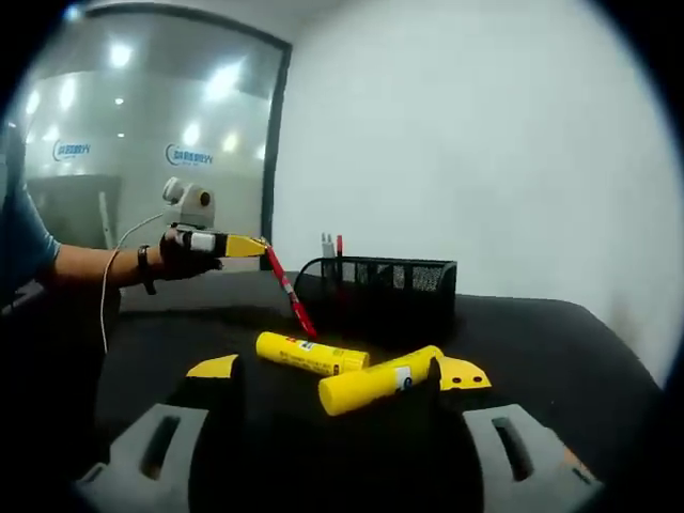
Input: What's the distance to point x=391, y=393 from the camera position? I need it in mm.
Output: approximately 144 millimetres
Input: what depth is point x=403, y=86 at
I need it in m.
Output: approximately 0.592 metres
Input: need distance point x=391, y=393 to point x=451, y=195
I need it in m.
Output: approximately 0.545 metres
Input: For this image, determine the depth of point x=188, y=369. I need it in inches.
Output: approximately 6.3 inches
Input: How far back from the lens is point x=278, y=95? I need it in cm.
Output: approximately 105.8 centimetres
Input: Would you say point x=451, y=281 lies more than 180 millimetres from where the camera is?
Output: yes
